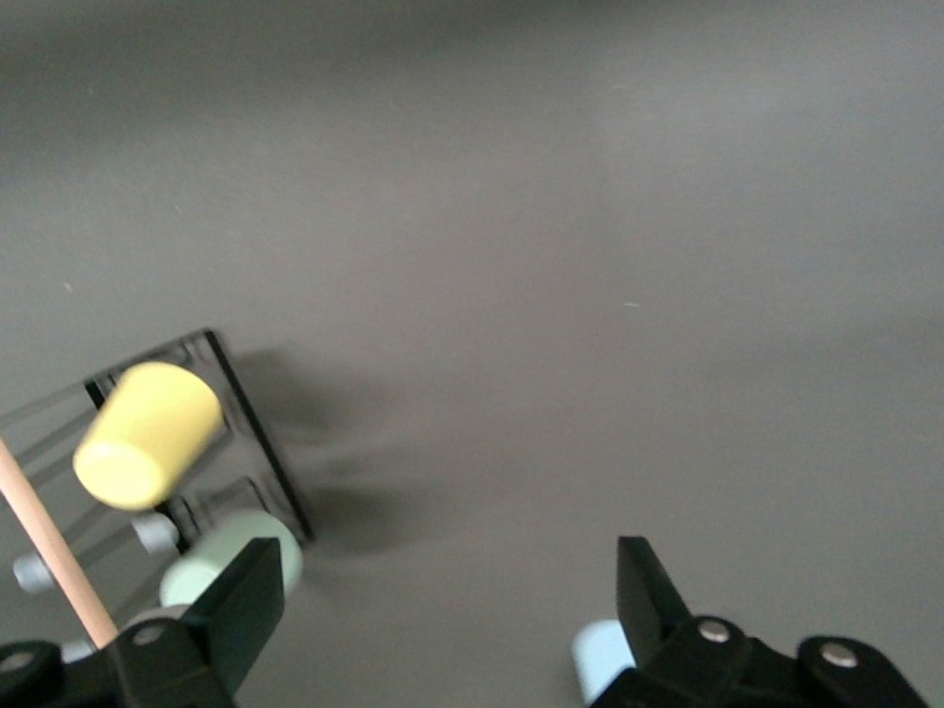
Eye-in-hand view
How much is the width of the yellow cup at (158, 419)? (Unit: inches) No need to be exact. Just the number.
3
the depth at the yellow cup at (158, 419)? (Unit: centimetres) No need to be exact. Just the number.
41
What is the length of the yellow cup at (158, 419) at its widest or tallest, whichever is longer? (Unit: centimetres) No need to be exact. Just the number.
11
